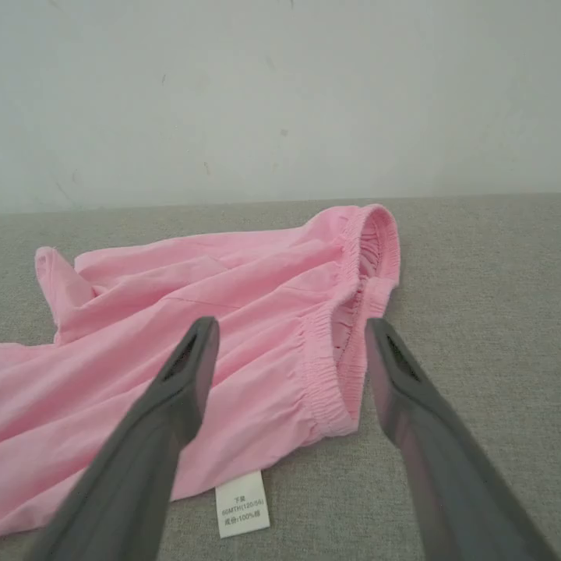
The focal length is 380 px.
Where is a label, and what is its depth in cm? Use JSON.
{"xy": [241, 503], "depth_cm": 20.1}
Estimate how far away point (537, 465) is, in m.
0.201
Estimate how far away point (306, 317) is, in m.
0.253
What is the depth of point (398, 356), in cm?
9.2
